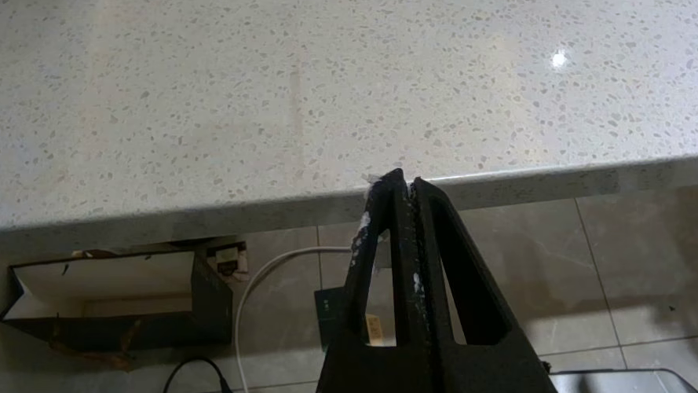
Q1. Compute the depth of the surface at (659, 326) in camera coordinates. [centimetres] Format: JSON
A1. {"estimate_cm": 108.4}

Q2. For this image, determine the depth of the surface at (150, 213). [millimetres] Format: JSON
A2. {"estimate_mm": 271}

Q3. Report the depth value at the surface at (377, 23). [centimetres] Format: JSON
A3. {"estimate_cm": 32.1}

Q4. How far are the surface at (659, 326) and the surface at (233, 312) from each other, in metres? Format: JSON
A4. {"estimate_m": 0.930}

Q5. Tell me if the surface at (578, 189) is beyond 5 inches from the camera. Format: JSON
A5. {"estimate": true}

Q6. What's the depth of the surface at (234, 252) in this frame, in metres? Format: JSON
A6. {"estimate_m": 1.185}

